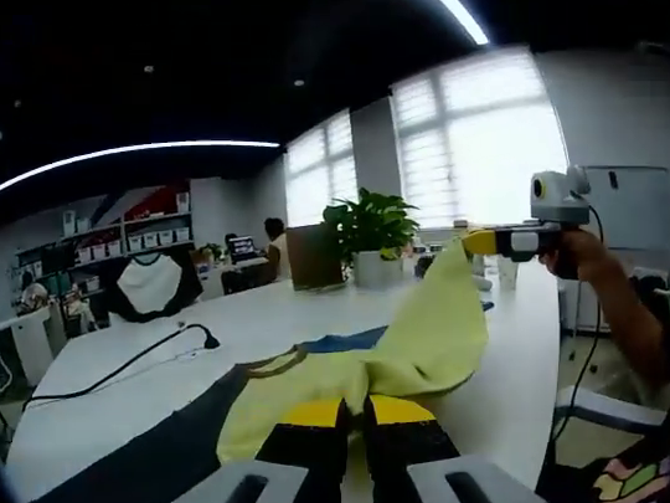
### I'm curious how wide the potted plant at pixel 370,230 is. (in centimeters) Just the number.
31.0

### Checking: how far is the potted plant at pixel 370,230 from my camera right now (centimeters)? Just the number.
94.8

